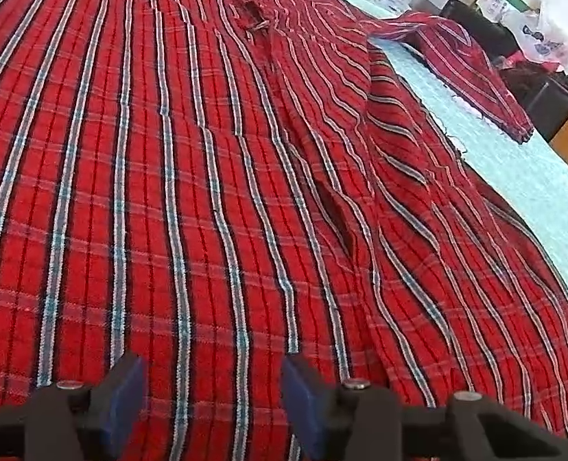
1. Which sits closer to the camera, the spot at <218, 337> or the spot at <237, 86>, in this frame?
[A] the spot at <218, 337> [B] the spot at <237, 86>
[A] the spot at <218, 337>
2. Which sits closer to the camera, the spot at <394, 204> or the spot at <94, 261>, in this frame?
[A] the spot at <394, 204> [B] the spot at <94, 261>
[B] the spot at <94, 261>
3. Which sits closer to the camera, the spot at <475, 435> or the spot at <548, 324>, in this frame?
[A] the spot at <475, 435> [B] the spot at <548, 324>
[A] the spot at <475, 435>
4. Guess how far the spot at <536, 243> is from the lens.
[A] 0.370 m [B] 0.723 m
[A] 0.370 m
5. how far between the spot at <394, 204> and the spot at <548, 324>
[A] 0.139 m [B] 0.067 m [C] 0.289 m
[A] 0.139 m
6. How far are the spot at <94, 261> and the spot at <237, 86> from each other?
[A] 0.106 m [B] 0.204 m
[B] 0.204 m
